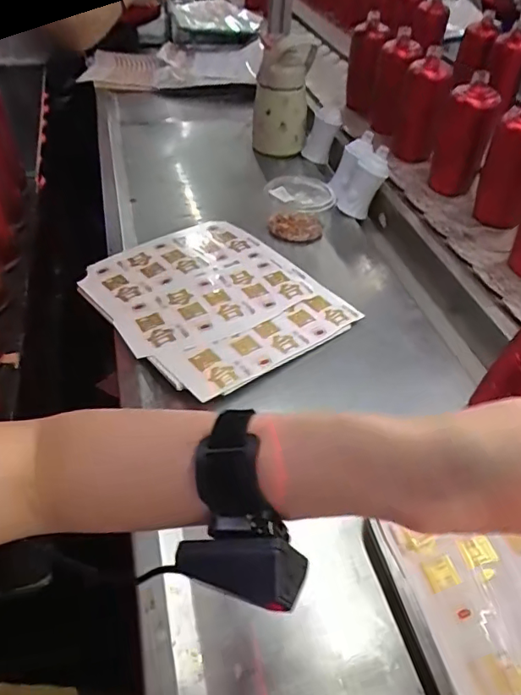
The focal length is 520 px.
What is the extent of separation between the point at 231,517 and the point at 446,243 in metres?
0.680

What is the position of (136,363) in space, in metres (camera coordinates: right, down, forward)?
(-0.143, 0.019, 0.598)

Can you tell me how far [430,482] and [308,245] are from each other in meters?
0.651

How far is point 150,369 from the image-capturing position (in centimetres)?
59.5

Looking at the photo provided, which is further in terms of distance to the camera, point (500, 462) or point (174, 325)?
point (174, 325)

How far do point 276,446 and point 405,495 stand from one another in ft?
0.225

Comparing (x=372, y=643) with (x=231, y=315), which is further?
(x=231, y=315)

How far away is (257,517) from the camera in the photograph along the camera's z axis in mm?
277

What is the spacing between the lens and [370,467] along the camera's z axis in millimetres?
252

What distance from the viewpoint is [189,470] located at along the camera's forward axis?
0.290 metres

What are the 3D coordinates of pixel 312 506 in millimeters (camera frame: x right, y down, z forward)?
(28, 86, 278)

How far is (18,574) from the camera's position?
626mm

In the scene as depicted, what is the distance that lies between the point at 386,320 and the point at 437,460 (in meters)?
0.534

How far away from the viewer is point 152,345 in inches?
23.46

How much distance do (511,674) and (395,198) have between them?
2.415 ft

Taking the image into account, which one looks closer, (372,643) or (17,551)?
(372,643)

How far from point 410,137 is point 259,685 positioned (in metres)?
0.972

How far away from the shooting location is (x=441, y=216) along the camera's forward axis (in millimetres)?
851

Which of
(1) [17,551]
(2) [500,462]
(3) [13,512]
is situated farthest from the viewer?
(1) [17,551]

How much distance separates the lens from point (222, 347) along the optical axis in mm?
611

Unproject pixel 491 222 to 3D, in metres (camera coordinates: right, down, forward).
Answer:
(0.387, -0.209, 0.866)

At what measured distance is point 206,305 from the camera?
0.668 meters

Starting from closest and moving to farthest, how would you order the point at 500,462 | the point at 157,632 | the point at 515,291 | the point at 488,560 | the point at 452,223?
the point at 500,462 < the point at 157,632 < the point at 488,560 < the point at 515,291 < the point at 452,223
